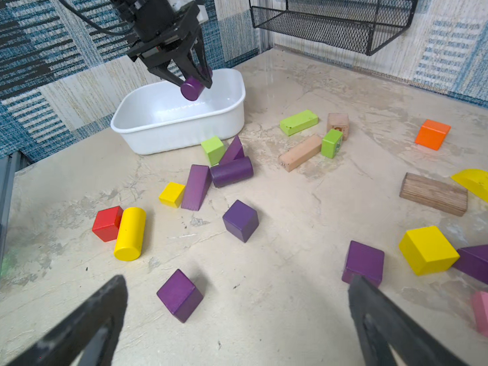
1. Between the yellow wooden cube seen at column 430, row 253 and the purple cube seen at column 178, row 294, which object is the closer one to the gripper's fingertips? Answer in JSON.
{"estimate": "purple cube"}
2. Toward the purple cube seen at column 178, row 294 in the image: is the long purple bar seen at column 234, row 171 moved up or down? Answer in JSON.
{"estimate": "down"}
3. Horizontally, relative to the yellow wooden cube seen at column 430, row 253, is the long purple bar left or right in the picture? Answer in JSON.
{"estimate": "left"}
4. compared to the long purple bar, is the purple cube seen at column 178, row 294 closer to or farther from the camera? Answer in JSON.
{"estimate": "closer"}
